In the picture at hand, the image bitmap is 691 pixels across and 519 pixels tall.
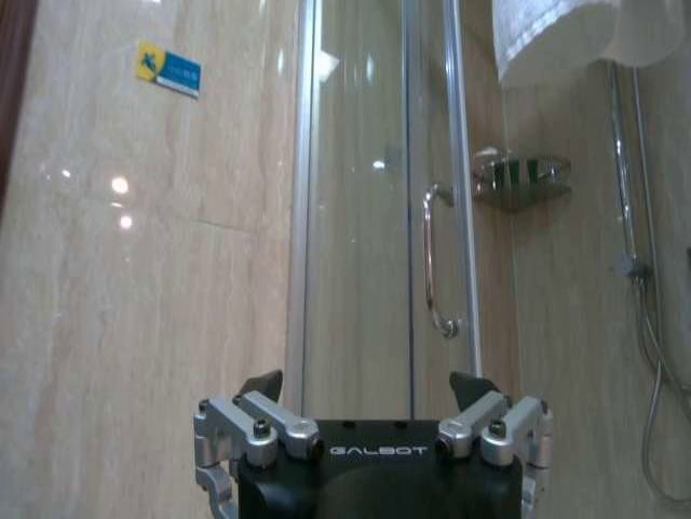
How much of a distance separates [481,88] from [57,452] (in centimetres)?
140.5

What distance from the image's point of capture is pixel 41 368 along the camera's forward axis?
57.8 cm

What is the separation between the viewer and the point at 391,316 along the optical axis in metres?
0.541

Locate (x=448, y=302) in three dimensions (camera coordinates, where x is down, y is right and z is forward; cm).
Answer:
(3.7, 13.3, 45.5)

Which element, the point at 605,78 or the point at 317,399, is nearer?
the point at 317,399

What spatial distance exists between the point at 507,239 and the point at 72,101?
130.1 centimetres

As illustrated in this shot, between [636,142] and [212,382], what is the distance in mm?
1217

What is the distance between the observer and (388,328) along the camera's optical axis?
1.780ft

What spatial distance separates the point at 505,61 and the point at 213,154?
59.7cm

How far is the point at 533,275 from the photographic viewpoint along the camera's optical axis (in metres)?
1.216

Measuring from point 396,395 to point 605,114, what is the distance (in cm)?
103.9

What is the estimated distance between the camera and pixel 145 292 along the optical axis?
0.669m

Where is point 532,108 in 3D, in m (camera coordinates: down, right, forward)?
(-0.434, 0.695, 1.296)

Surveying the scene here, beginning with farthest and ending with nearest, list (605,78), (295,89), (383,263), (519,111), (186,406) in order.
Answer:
(519,111) > (605,78) > (295,89) > (186,406) > (383,263)

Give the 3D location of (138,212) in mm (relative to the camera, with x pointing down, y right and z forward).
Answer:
(-75, -408, 684)

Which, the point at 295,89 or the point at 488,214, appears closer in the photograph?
the point at 295,89

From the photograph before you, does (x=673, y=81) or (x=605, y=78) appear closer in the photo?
(x=673, y=81)

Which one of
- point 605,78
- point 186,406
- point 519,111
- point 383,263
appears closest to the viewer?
point 383,263

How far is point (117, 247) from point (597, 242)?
125.4cm

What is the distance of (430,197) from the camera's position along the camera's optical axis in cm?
48.6

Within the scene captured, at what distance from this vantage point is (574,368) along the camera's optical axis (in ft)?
3.458

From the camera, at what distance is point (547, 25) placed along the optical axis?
388mm

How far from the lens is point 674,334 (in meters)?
0.869
